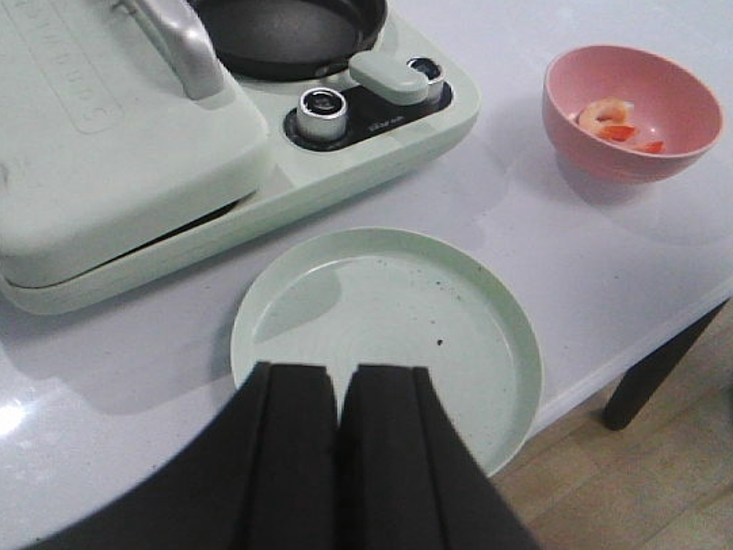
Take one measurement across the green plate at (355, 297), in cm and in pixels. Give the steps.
True size ~ 18.4 cm
Opposite edges: (254, 282), (541, 385)
Apparent size = sqrt((541 - 254)**2 + (385 - 282)**2) = 305 px
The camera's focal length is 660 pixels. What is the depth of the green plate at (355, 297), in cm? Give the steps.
Depth = focal length * true size / apparent size = 660 * 18.4 / 305 = 39.8 cm
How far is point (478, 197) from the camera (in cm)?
51.0
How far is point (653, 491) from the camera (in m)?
1.222
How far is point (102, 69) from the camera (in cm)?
39.4
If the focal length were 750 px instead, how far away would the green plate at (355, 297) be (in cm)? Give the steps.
Depth = focal length * true size / apparent size = 750 * 18.4 / 305 = 45.2 cm
